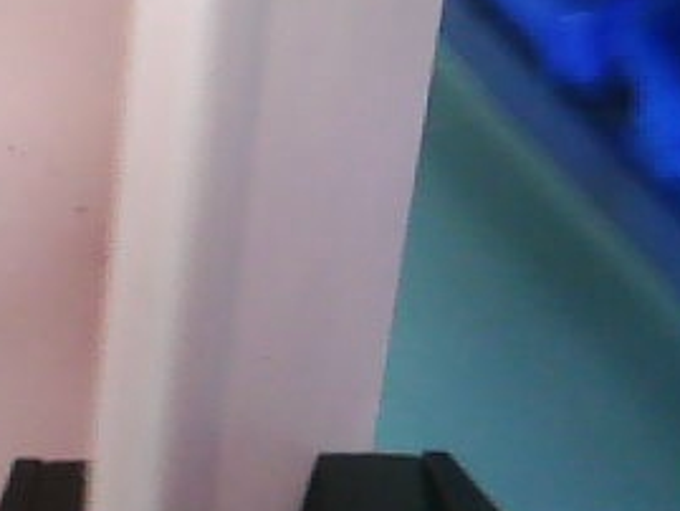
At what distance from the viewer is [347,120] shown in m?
0.12

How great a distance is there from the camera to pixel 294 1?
9.6cm

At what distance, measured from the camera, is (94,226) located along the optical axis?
0.18m

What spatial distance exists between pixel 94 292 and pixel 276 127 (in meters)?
0.09

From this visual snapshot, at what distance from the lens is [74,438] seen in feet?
0.58

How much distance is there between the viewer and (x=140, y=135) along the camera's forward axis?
0.262 feet

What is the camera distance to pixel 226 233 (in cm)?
8.8

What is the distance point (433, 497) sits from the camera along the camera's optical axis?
0.337 ft

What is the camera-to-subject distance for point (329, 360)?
12.4 cm

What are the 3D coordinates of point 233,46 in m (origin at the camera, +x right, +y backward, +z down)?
(-0.007, -0.084, -0.014)

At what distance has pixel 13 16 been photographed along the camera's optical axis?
6.91 inches

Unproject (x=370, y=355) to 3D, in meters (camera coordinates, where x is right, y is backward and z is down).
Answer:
(0.004, -0.151, 0.012)

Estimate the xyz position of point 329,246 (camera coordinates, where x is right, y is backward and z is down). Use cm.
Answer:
(-0.1, -12.2, -0.1)
